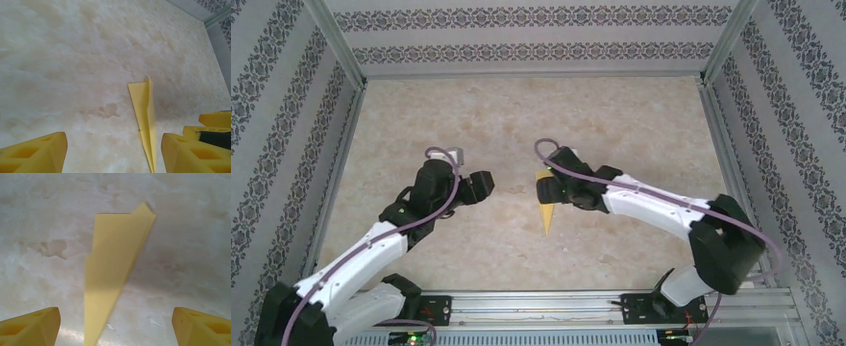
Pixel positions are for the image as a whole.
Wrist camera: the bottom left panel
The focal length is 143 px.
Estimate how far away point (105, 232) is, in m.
0.188
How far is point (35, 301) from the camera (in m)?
0.193
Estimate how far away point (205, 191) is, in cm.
17.5
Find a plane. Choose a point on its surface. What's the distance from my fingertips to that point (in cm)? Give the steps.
Where the fingertips would meet: pixel (116, 314), depth ≈ 9.3 cm
Plane: pixel (112, 270), depth ≈ 18.2 cm
Forward = object depth − fingertip depth = 18.2 − 9.3 = 8.9 cm
Right of the fingertips ≈ -0.5 cm
Down from the fingertips ≈ -2.3 cm
Distance = √(forward² + right² + down²) = √(8.9² + (-0.5)² + (-2.3)²) = 9.2 cm
